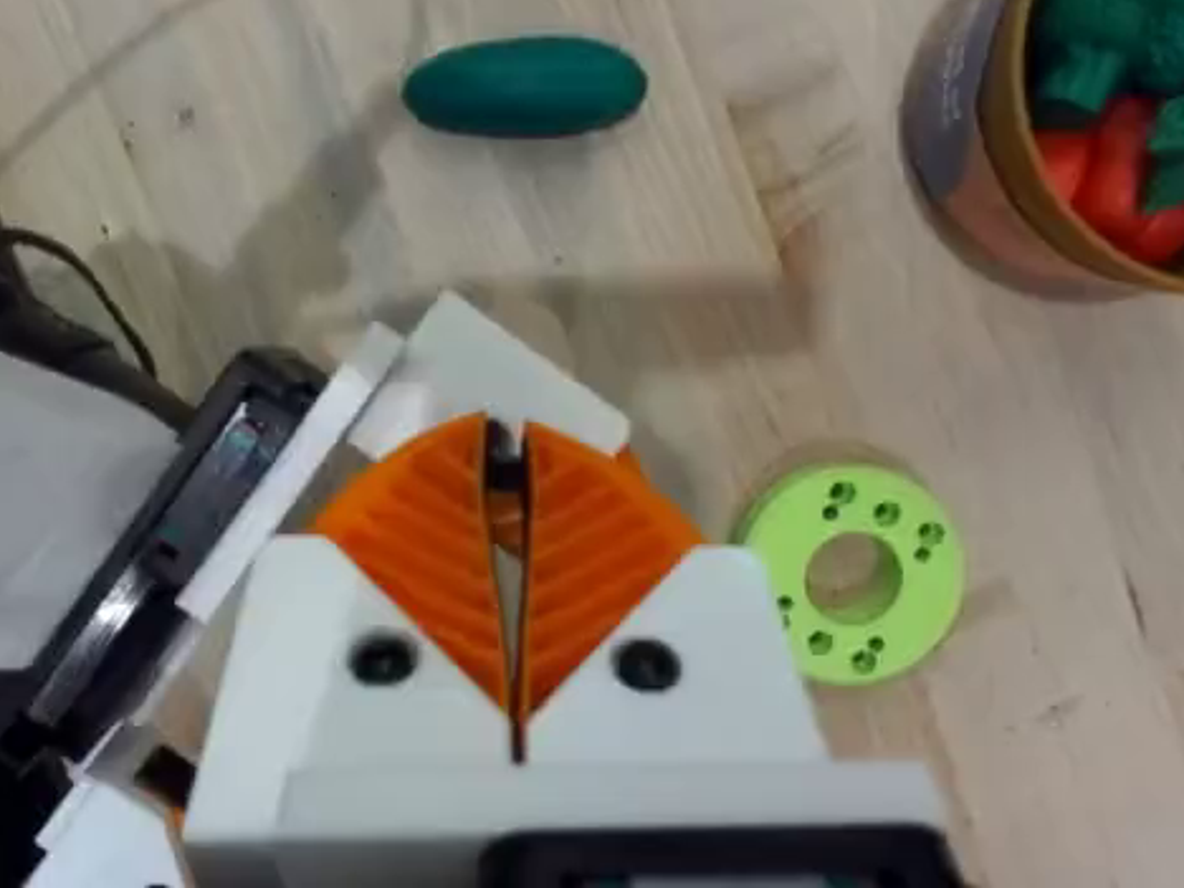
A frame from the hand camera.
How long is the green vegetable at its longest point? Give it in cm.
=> 9.1 cm.
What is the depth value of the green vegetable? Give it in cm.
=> 33.4 cm.
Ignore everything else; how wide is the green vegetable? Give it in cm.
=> 3.5 cm.
